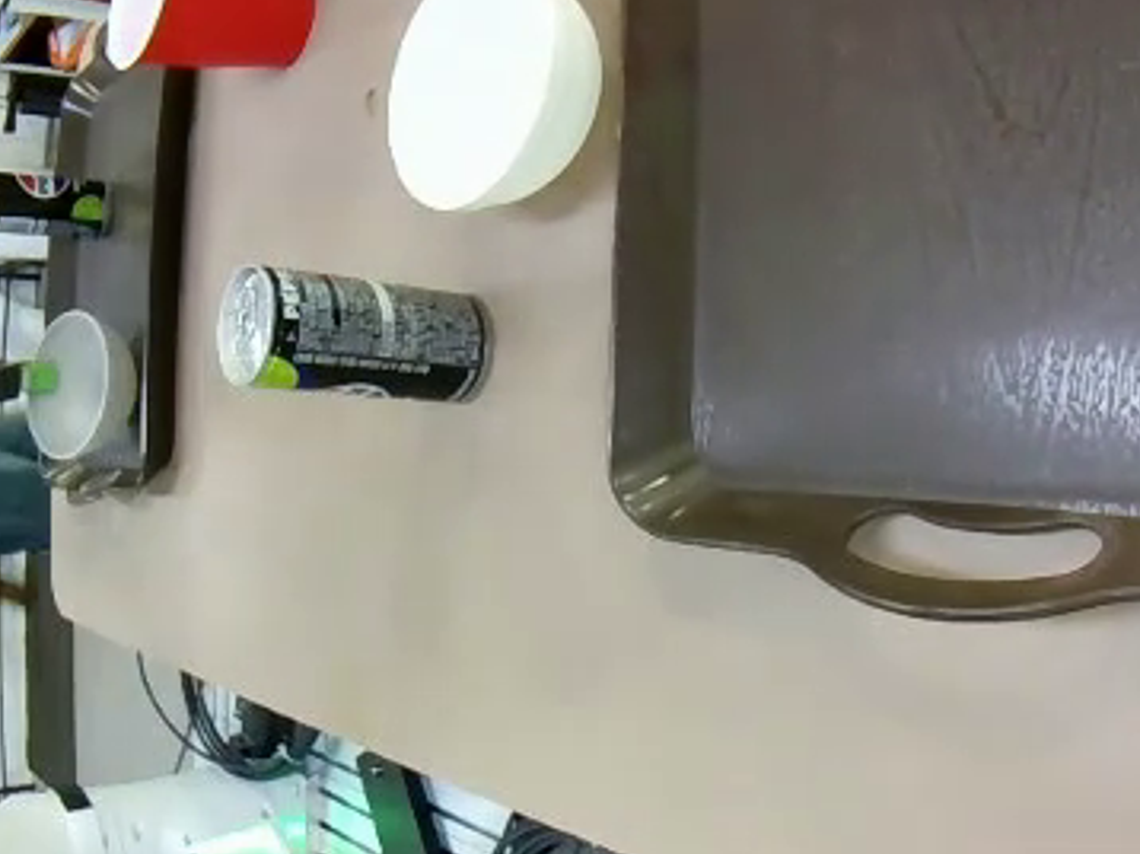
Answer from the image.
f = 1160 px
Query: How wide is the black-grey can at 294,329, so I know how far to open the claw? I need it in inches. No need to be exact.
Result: About 2 in
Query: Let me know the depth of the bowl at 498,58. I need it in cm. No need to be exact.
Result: About 43 cm
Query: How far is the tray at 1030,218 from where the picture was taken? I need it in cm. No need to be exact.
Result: About 31 cm
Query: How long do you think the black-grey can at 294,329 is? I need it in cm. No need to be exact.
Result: About 12 cm
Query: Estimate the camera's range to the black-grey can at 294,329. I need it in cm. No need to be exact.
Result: About 45 cm
